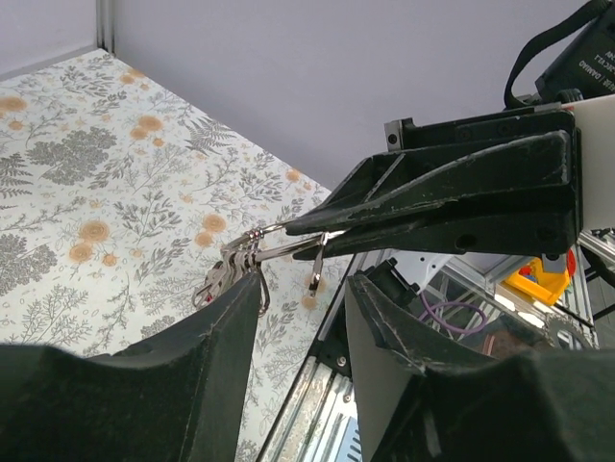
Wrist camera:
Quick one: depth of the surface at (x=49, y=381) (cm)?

The distance between the lens and the surface at (x=49, y=381) is 3.5cm.

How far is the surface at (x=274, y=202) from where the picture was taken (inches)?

Along the camera's viewing axis, the surface at (x=274, y=202) is 28.8in out.

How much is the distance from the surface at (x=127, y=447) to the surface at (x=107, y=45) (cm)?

The distance separating the surface at (x=127, y=447) and the surface at (x=107, y=45) is roughly 102.1cm.

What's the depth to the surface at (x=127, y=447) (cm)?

From the viewpoint of this photo, the surface at (x=127, y=447) is 4.9cm away.

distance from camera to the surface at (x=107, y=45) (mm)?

The z-distance from the camera to the surface at (x=107, y=45) is 845mm.

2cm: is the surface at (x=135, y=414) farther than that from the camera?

Yes

